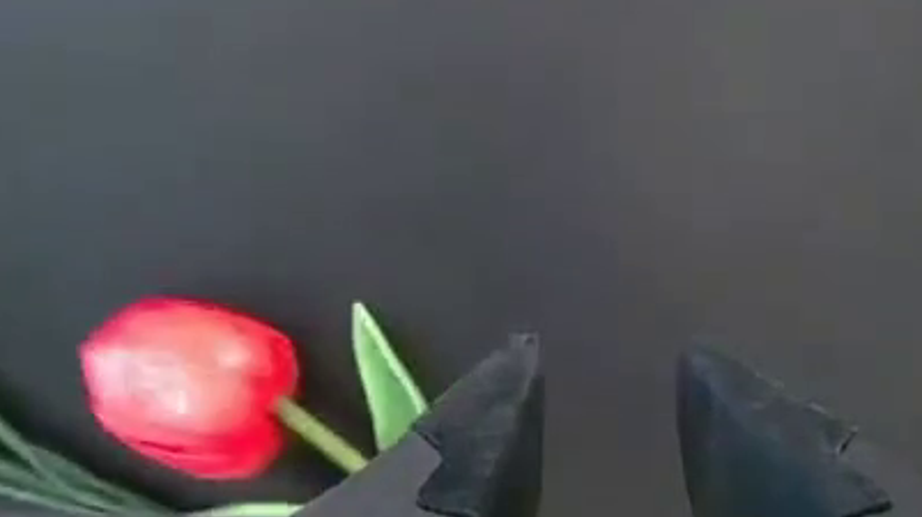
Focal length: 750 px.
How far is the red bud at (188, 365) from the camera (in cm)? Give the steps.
Real span ~ 3.5 cm
Opposite edges: (164, 465), (204, 304)
Apparent span = sqrt((204 - 164)**2 + (465 - 304)**2) = 166 px
Depth = focal length * real span / apparent span = 750 * 3.5 / 166 = 15.8 cm
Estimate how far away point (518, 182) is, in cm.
19.3
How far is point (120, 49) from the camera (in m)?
0.18
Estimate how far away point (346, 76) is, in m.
0.19
